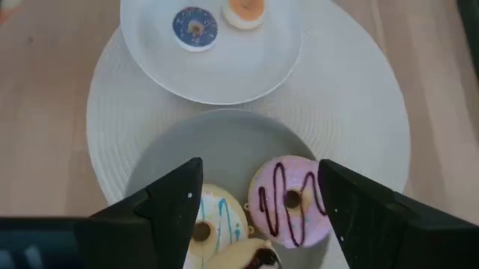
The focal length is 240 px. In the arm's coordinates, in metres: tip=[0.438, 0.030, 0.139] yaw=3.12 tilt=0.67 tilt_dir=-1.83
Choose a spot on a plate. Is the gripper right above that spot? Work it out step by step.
Plate: pixel (224, 67)
Going straight down, the gripper lands at: (228, 190)
Offset right in the image ≈ -0.005 m
Offset up in the image ≈ 0.134 m
Image right, in the arm's axes = (cos(yaw), sin(yaw)) = (cos(3.12), sin(3.12)) = (-1.000, 0.022)
Image up, in the arm's axes = (-sin(yaw), cos(yaw)) = (-0.022, -1.000)
Move = offset right × image right + offset up × image up = -0.005 × (-1.000, 0.022) + 0.134 × (-0.022, -1.000) = (0.002, -0.134) m
Target = tip + move = (0.438, 0.030) + (0.002, -0.134) = (0.440, -0.104) m
Length of the move = √(0.002² + (-0.134)²) = 0.134 m
Lined up (within 0.02 m)? 0.134 ≥ 0.02, so no
